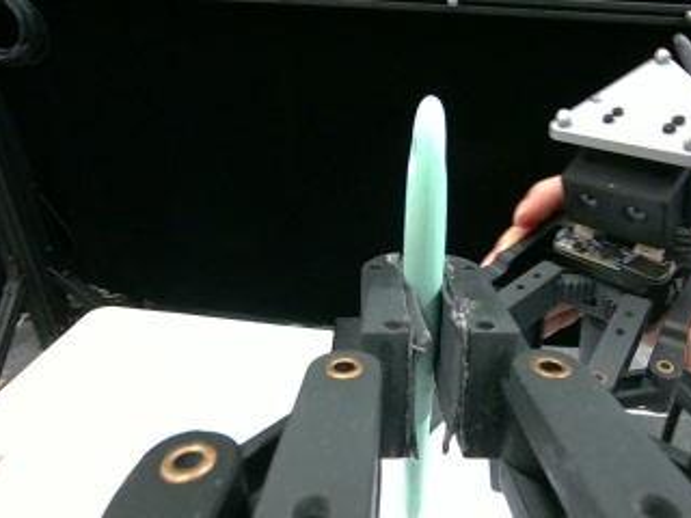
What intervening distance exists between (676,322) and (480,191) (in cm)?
100.3

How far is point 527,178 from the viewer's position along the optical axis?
43.41 inches

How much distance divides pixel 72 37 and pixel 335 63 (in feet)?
2.020

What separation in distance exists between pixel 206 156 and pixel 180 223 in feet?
0.713

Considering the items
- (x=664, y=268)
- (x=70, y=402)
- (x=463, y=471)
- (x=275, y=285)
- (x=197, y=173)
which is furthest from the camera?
(x=275, y=285)

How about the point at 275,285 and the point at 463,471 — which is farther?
the point at 275,285

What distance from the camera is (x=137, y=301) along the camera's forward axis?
1454 mm

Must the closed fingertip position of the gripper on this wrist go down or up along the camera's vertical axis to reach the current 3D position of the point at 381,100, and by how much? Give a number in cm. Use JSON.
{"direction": "up", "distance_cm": 37.5}

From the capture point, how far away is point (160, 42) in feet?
3.586

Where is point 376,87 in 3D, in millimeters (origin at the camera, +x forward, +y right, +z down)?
(1067, 74, -394)

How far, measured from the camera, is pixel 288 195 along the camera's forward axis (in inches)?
48.14

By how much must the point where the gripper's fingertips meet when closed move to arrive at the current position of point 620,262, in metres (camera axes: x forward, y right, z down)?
(0.071, 0.094, -0.005)

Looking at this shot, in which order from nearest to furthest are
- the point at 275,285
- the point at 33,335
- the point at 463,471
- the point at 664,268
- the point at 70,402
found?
the point at 664,268 < the point at 463,471 < the point at 70,402 < the point at 275,285 < the point at 33,335

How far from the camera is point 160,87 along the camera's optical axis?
1142mm

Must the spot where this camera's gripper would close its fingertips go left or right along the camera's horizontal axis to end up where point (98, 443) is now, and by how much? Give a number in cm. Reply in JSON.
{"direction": "left", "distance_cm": 24.4}

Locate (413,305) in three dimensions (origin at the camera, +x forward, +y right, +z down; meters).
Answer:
(0.093, 0.014, 0.009)

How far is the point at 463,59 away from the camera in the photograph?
1.012 meters

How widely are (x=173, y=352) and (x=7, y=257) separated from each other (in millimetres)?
1024

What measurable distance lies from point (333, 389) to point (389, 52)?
1080 mm

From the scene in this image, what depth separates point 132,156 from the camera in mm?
1238

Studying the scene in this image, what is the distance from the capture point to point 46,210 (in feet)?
4.431

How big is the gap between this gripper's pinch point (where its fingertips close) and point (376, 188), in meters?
1.083

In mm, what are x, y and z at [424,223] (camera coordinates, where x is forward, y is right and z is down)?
(94, 16, -7)

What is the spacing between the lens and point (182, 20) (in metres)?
1.065

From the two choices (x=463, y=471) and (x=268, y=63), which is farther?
(x=268, y=63)

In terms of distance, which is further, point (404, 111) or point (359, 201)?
point (359, 201)

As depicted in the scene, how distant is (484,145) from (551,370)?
3.600ft
